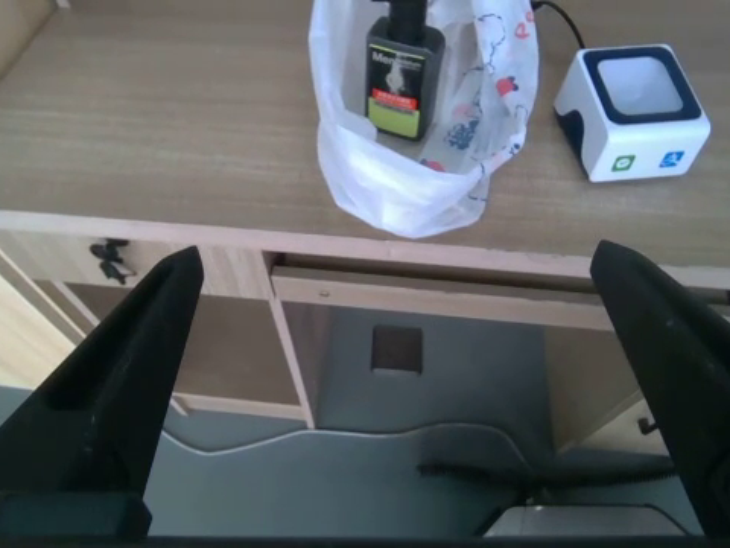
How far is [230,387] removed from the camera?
3.257 ft

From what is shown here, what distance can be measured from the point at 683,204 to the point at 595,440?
23.77 inches

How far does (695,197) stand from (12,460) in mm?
552

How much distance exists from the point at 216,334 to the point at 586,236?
30.37 inches

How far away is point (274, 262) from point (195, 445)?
683mm

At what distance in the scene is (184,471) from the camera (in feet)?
3.344

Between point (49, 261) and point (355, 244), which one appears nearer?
point (355, 244)

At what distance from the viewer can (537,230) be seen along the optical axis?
45.2 centimetres

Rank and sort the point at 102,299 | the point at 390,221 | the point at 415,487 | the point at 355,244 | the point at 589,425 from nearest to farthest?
the point at 390,221
the point at 355,244
the point at 102,299
the point at 589,425
the point at 415,487

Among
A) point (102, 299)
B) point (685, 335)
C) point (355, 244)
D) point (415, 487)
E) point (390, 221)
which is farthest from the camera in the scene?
point (415, 487)

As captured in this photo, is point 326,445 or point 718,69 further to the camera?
point 326,445

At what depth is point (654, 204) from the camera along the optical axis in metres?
0.473

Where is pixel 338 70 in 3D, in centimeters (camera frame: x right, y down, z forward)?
(-2.2, -16.7, 41.9)

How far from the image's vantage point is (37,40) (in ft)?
1.959

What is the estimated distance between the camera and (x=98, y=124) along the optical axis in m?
0.515

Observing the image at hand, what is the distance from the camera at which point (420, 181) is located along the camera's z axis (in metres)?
0.369

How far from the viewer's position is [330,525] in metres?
0.977

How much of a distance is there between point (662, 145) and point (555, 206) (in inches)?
4.05

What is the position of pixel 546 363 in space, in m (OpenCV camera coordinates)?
(0.411, 0.202, 1.152)

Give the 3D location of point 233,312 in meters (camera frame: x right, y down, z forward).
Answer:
(-0.271, 0.081, 1.037)

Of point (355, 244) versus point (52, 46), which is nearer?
point (355, 244)

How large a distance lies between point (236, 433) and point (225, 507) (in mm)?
147

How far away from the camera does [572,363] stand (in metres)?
1.006
